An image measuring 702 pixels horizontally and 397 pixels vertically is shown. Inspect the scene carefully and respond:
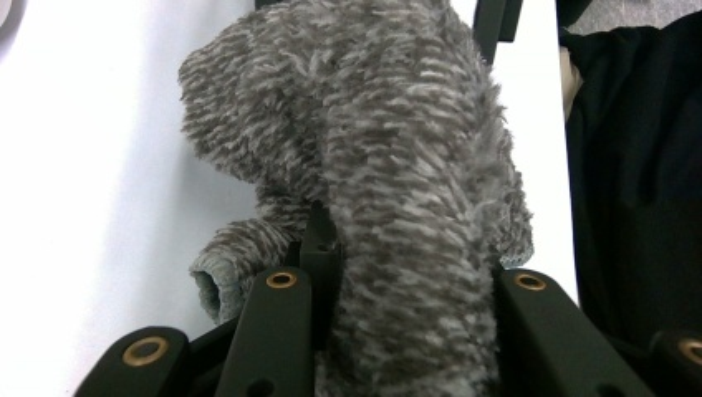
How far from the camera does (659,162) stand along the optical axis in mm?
232

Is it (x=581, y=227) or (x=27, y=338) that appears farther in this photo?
(x=581, y=227)

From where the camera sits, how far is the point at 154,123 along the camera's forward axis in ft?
0.523

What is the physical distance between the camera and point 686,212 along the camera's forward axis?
0.220m

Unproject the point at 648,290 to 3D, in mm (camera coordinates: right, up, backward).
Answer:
(182, -56, -218)

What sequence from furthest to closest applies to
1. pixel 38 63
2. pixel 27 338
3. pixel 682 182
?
pixel 682 182 > pixel 38 63 > pixel 27 338

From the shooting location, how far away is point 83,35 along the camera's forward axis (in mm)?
163

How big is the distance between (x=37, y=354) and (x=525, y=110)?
0.240 meters

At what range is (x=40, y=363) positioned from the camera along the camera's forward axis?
13.4cm

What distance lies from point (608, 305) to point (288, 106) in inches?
10.37

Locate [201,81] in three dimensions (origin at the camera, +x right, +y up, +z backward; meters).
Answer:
(-0.038, 0.030, -0.092)

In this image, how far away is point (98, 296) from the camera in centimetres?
14.2

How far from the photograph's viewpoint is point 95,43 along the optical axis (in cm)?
16.2

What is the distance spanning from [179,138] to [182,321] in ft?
0.258

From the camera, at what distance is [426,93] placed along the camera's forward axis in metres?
0.071

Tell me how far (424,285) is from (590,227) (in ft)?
0.780

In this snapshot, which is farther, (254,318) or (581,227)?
(581,227)

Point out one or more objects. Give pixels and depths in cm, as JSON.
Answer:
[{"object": "fabric", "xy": [373, 124], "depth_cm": 7.2}]
